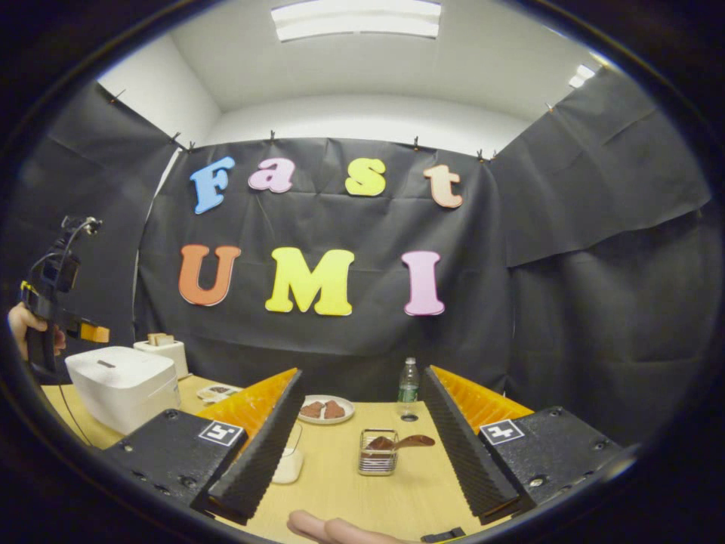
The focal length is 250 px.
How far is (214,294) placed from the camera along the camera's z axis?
3.066ft

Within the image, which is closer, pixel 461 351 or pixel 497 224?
pixel 461 351

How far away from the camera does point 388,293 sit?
1027 millimetres

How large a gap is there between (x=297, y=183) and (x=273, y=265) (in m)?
0.488

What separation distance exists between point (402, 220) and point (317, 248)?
41.9 cm

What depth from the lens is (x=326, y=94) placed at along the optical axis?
4.997ft

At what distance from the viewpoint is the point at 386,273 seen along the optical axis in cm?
105.2

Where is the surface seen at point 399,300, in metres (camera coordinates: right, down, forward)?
(0.156, 0.137, 1.020)

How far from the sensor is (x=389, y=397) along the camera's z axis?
91.4 centimetres

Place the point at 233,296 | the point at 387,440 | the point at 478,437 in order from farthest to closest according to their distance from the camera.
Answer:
the point at 233,296
the point at 387,440
the point at 478,437

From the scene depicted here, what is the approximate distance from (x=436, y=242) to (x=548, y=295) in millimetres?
588

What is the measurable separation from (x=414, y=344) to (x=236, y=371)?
78.8 centimetres

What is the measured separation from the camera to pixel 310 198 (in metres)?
1.104

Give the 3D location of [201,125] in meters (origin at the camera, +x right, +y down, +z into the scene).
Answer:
(-1.290, -1.349, 1.261)

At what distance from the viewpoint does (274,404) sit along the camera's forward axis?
103 millimetres

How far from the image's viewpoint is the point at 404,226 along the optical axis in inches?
43.25

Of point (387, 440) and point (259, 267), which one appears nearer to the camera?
point (387, 440)

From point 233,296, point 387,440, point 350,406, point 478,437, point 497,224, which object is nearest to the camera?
point 478,437

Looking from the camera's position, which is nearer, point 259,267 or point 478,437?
point 478,437

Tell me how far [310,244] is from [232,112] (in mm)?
1862

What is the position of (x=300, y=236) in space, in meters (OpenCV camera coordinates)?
(-0.278, -0.183, 1.050)

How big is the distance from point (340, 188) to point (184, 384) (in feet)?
3.953

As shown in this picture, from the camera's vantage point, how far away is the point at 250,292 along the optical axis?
0.961 m
